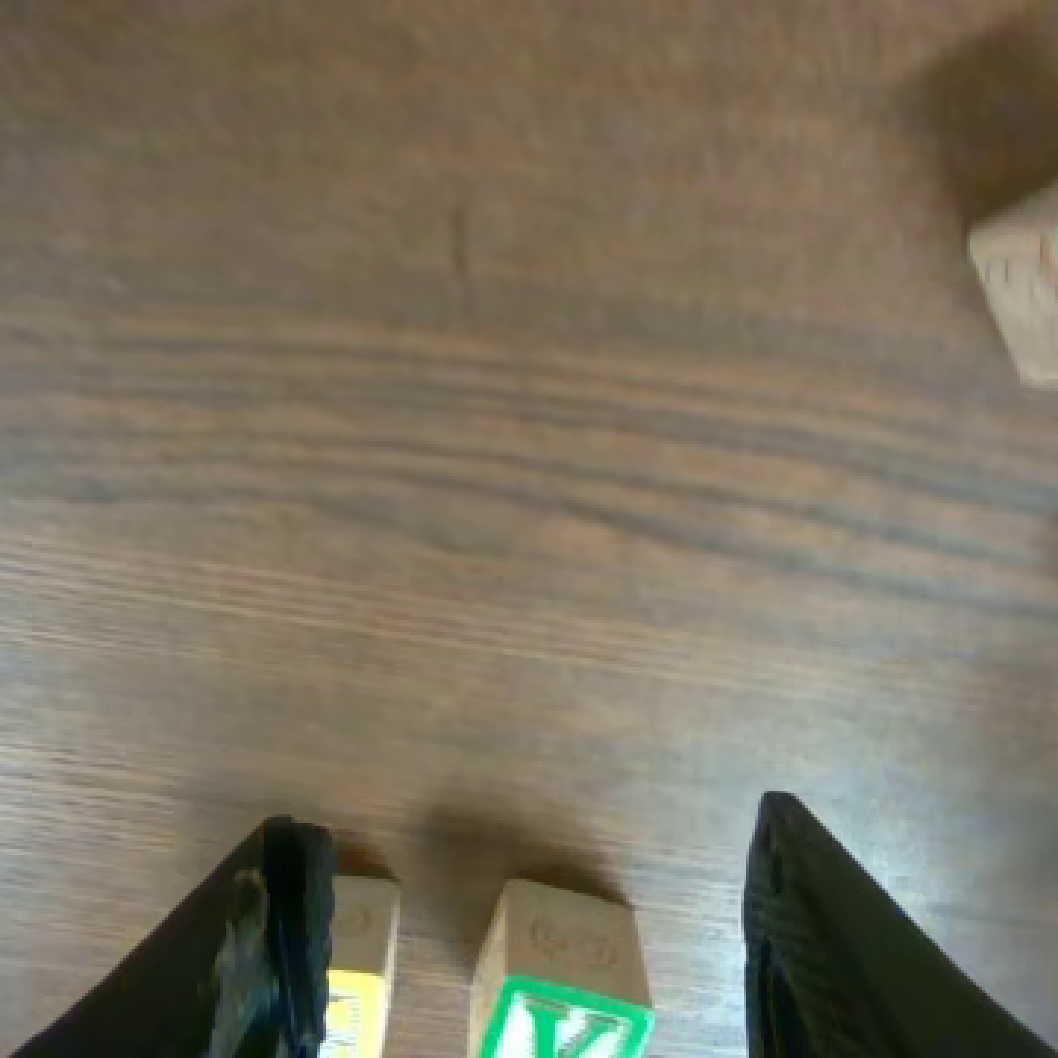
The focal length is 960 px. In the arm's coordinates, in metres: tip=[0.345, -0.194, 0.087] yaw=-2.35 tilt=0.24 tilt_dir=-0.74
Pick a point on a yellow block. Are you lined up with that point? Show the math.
Yellow block: pixel (357, 988)
Going straight down, the gripper lands at: (503, 595)
Error right in the picture ~ -0.027 m
Error up in the picture ~ -0.068 m
Picture right, in the arm's axes = (cos(yaw), sin(yaw)) = (cos(-2.35), sin(-2.35)) = (-0.703, -0.711)
Picture up, in the arm's axes = (-sin(yaw), cos(yaw)) = (0.711, -0.703)
Move = error right * picture right + error up * picture up = -0.027 * (-0.703, -0.711) + (-0.068) * (0.711, -0.703) = (-0.029, 0.067) m
Goal = tip + move = (0.345, -0.194) + (-0.029, 0.067) = (0.316, -0.127) m
Distance to move = sqrt((-0.029)**2 + 0.067**2) = 0.073 m
Lined up (within 0.02 m)? 0.073 >= 0.02, so no
